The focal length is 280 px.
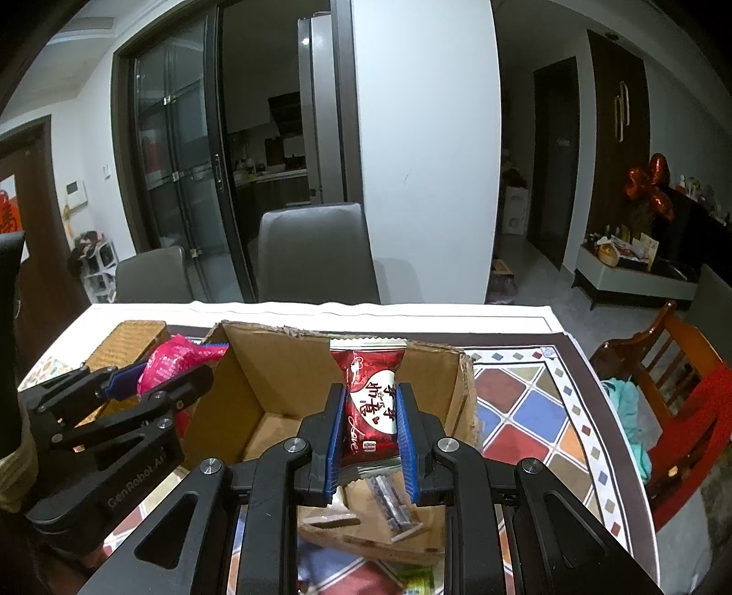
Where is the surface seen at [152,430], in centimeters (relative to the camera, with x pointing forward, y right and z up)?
(7.9, -8.4, -4.4)

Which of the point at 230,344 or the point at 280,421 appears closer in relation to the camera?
the point at 230,344

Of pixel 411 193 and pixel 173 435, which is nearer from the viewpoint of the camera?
pixel 173 435

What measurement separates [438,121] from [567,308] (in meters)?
1.630

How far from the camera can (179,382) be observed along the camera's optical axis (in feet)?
0.403

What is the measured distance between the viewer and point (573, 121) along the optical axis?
154.4 centimetres

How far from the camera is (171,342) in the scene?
0.147 metres

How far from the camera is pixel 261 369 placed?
0.280 meters

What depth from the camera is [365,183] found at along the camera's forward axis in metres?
1.111

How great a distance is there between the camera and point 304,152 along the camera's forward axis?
3018mm

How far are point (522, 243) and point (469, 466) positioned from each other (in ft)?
11.079

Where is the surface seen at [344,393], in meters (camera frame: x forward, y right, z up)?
(0.110, -0.010, -0.031)

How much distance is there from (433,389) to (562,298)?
2.200 metres

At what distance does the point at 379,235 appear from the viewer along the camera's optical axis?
1.243 m

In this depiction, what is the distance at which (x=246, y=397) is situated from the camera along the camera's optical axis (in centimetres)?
29.8

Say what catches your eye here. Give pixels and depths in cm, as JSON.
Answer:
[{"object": "patterned tablecloth", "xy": [540, 412], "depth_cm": 31.3}, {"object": "dark red packet", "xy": [370, 402], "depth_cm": 10.7}]

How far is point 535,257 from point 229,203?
8.953 feet

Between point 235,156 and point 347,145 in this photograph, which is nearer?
point 347,145
